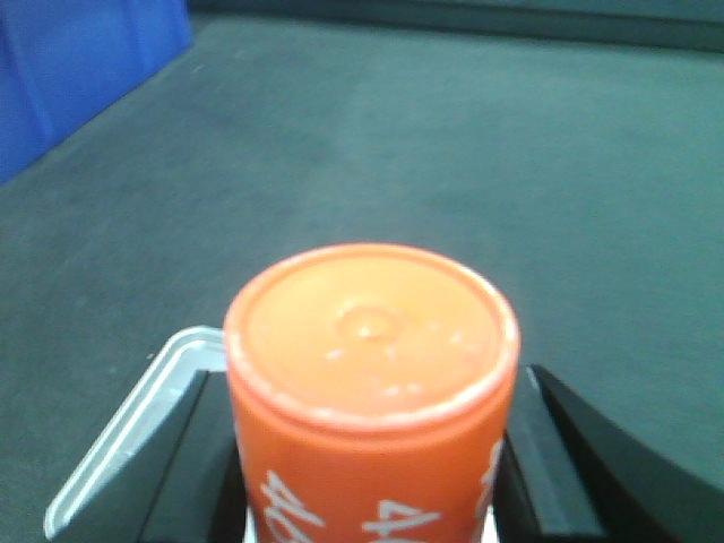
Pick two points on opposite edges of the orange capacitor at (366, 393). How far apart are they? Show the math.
Actual size: about 3.6 cm
Opposite edges: (231, 393), (513, 393)
Size in the image = 513 - 231 = 282 px
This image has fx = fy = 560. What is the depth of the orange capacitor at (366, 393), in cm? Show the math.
Depth = focal length * actual size / size in the image = 560 * 3.6 / 282 = 7.1 cm
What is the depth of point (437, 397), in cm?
6.9
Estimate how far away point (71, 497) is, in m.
0.282
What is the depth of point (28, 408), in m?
0.333
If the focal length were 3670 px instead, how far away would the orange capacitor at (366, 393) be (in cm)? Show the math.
Depth = focal length * actual size / size in the image = 3670 * 3.6 / 282 = 46.9 cm
